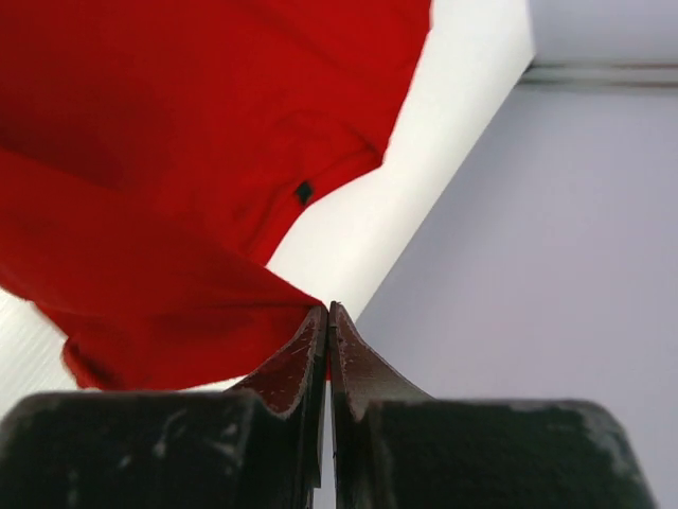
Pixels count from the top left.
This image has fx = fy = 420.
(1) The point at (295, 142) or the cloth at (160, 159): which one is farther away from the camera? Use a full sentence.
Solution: Of the point at (295, 142) and the cloth at (160, 159), the camera is farther from the point at (295, 142).
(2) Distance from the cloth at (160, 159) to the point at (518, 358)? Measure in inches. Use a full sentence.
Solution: From the point at (518, 358) to the cloth at (160, 159) it is 14.5 inches.
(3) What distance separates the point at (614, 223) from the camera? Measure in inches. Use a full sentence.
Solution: The picture puts the point at (614, 223) at a depth of 17.2 inches.
